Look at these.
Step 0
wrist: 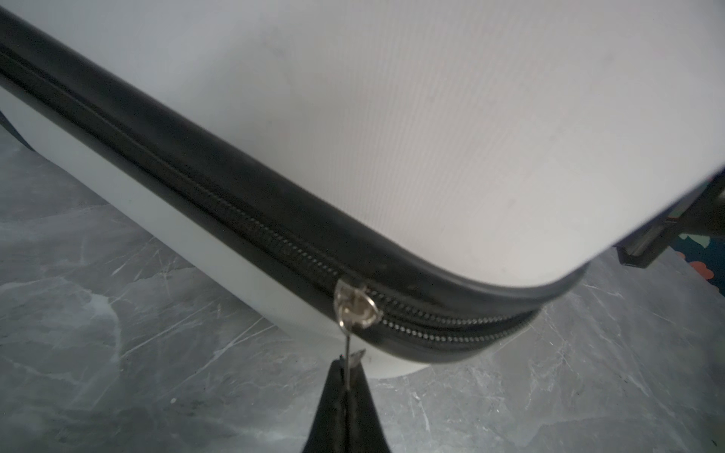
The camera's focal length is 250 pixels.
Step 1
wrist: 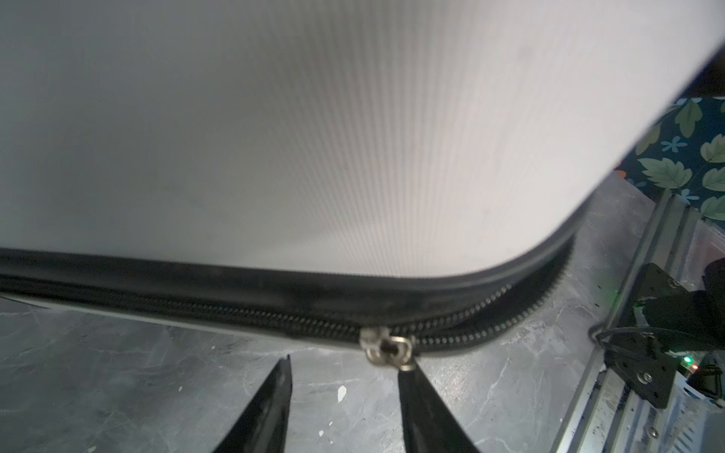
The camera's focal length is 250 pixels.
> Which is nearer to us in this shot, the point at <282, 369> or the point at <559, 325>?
the point at <282, 369>
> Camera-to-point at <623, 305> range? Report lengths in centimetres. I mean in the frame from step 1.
37 centimeters
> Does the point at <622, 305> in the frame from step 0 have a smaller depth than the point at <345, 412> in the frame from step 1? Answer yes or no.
no
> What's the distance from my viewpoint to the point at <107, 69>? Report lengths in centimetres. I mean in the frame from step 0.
9 centimeters
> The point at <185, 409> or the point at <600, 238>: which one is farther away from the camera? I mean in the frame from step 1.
the point at <600, 238>
